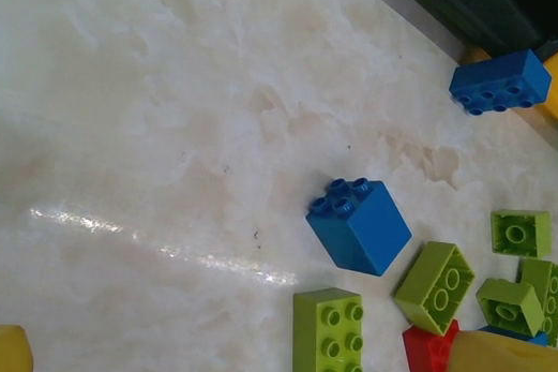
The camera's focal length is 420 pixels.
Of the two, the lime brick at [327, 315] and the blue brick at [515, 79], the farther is the blue brick.
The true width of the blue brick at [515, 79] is 3 centimetres.
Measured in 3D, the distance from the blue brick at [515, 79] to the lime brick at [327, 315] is 19 centimetres.
